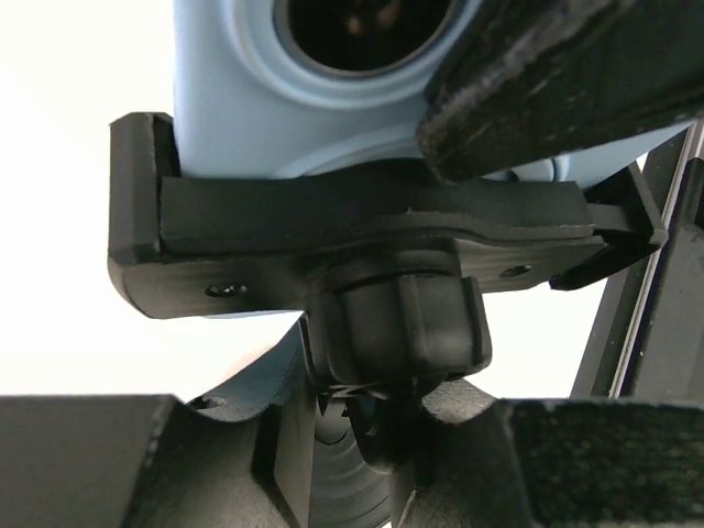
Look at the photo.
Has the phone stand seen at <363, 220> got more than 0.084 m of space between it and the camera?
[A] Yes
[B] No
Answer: [B] No
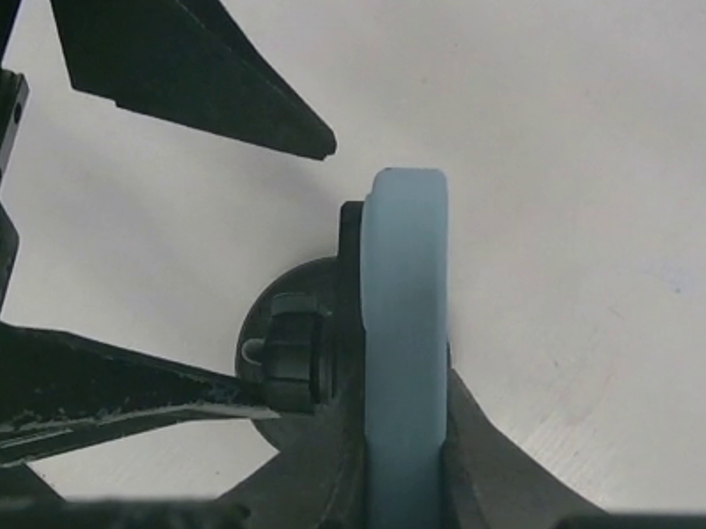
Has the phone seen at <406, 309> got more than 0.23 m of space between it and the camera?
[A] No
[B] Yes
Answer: [A] No
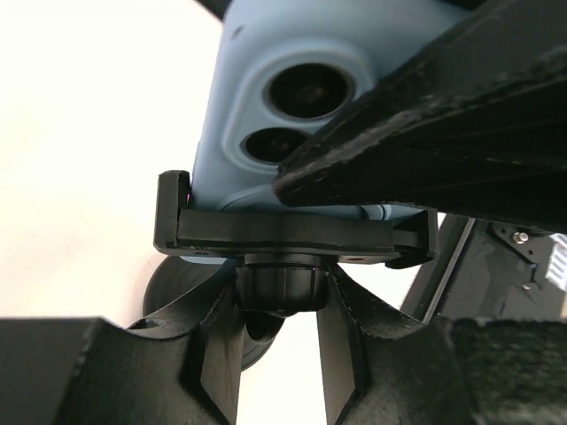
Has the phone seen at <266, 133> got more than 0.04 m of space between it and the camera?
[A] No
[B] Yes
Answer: [B] Yes
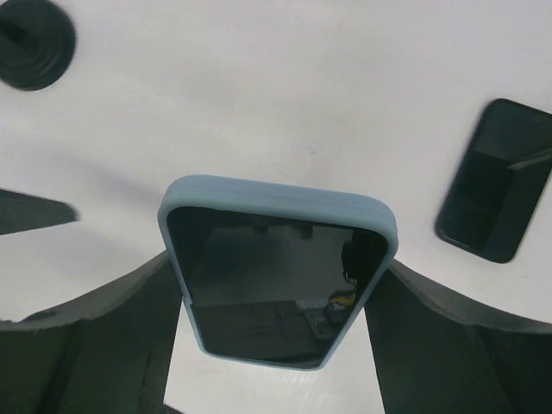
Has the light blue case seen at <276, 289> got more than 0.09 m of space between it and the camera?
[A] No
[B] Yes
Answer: [B] Yes
